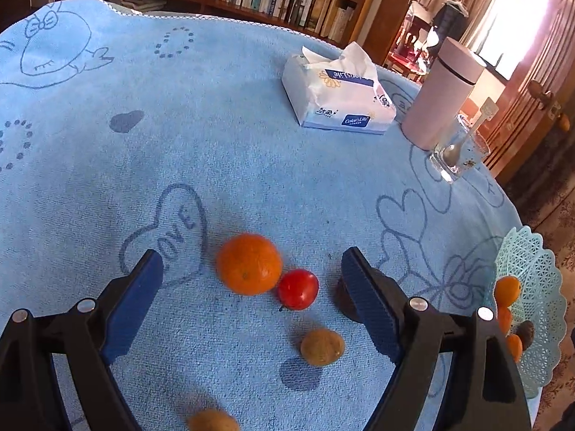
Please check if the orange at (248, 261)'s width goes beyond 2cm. yes
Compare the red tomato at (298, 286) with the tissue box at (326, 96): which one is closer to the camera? the red tomato
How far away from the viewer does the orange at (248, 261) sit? roughly 14.1cm
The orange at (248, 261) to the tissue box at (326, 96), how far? roughly 18.8cm
